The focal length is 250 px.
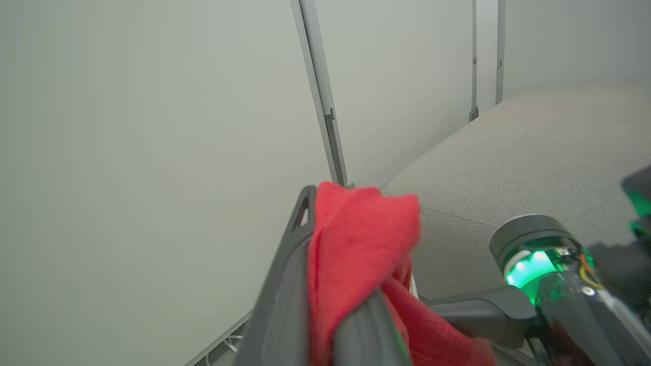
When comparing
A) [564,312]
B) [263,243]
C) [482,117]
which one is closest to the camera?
[564,312]

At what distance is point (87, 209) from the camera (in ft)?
1.35

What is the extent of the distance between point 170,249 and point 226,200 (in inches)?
5.92

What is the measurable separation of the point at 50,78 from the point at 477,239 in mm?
718

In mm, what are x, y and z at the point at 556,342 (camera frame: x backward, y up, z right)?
(-87, -63, 87)

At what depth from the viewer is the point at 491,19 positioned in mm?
1177

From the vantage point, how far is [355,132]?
0.83 m

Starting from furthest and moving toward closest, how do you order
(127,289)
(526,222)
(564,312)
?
(127,289) → (526,222) → (564,312)

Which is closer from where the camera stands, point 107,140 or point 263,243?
point 107,140

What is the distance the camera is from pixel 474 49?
128.7 cm

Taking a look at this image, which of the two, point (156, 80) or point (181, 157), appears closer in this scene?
point (156, 80)

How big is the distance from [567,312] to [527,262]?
0.03 metres

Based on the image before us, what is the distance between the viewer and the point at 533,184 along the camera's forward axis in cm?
41.7

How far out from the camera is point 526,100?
0.82 meters

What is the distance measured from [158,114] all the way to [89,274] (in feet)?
1.03

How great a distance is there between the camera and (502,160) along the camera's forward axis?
1.663 feet

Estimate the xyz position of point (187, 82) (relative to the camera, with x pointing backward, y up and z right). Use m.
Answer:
(-0.485, 0.184, -0.268)

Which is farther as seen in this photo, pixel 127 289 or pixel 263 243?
pixel 263 243

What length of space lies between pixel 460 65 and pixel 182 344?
153.6 cm

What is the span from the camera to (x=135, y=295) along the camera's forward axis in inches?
18.79

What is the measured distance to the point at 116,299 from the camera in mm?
456

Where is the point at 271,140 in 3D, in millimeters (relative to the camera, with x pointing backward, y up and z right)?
(-628, 89, -132)

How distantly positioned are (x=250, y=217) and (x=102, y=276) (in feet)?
0.98
